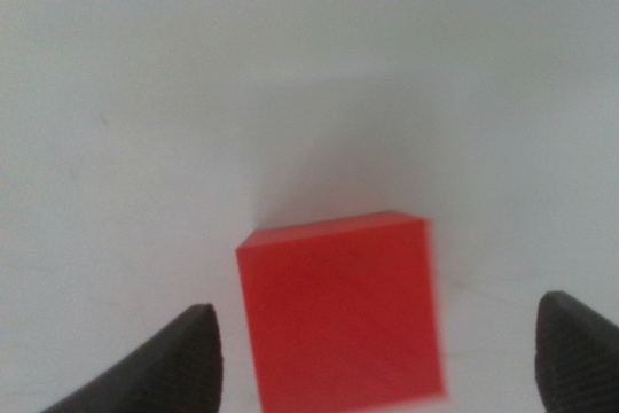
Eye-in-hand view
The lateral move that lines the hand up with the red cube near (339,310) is 1.2 cm left.
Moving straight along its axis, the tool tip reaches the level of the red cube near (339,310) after 2.4 cm.
